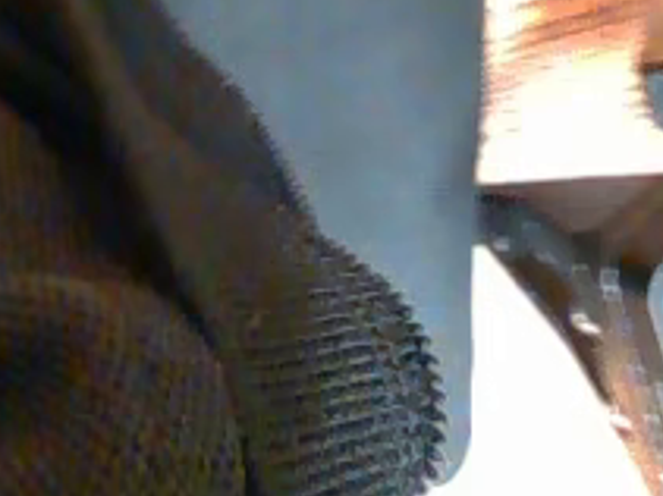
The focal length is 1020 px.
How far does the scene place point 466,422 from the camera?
264 mm

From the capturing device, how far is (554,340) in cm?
26.4

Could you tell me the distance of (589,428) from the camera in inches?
10.96

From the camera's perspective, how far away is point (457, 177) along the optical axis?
9.00 inches

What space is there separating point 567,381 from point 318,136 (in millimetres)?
102

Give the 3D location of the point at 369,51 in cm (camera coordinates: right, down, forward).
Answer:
(0.8, -4.1, 21.3)

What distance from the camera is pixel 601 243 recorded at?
151mm

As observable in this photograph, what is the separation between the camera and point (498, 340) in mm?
260

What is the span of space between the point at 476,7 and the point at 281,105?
48mm

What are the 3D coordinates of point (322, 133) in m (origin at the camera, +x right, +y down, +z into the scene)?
(-0.002, -0.024, 0.215)

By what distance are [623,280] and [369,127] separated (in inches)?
3.42

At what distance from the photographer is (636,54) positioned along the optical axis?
23.6 centimetres

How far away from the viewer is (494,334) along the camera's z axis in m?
0.26

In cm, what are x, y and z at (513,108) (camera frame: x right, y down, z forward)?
(4.1, -3.2, 23.5)

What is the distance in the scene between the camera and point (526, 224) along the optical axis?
191mm
